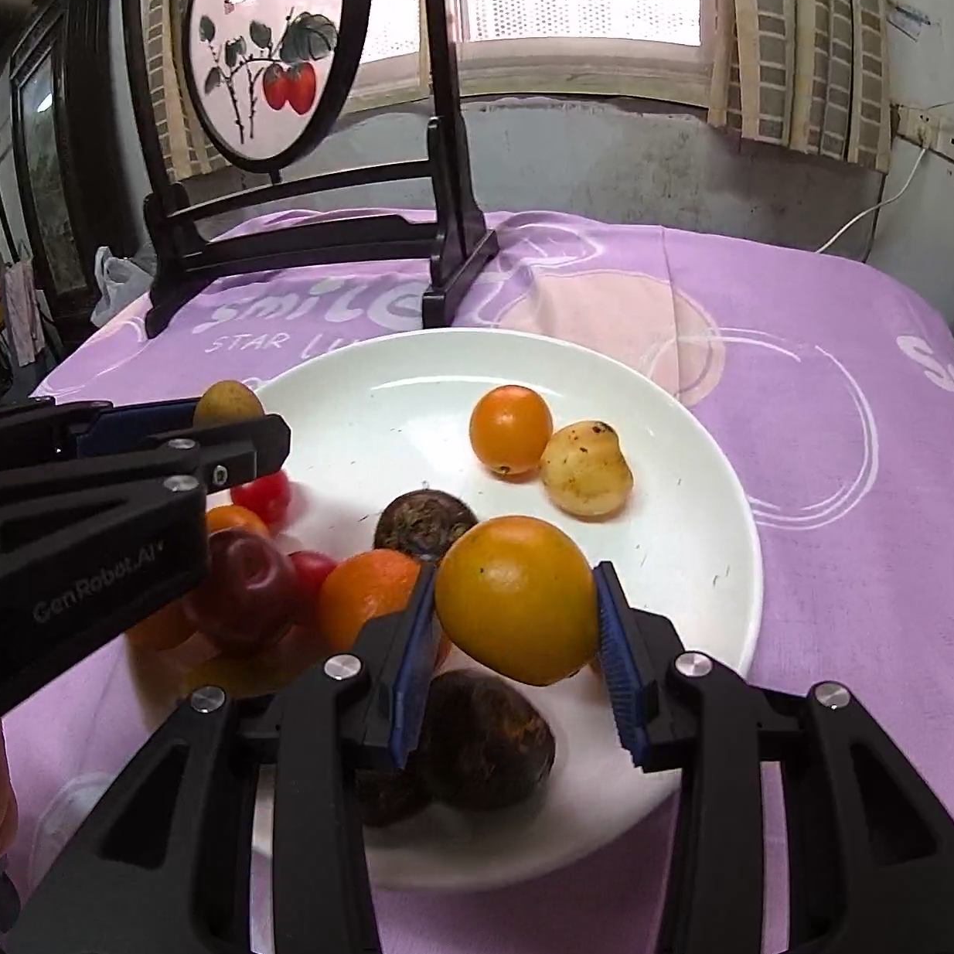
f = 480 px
### The plate at <378, 413> is the destination. Which way should the pale yellow fruit at <584, 472> be pushed: left or right?
left

### Does the pale yellow fruit at <584, 472> measure over 2 inches across?
no

### How far should the pale yellow fruit at <584, 472> move left/right, up/down and forward/back, in the camera's frame, to reach where the small orange fruit at <511, 420> is? Use inches.
left by 1.1 inches, up by 0.8 inches and forward by 0.7 inches

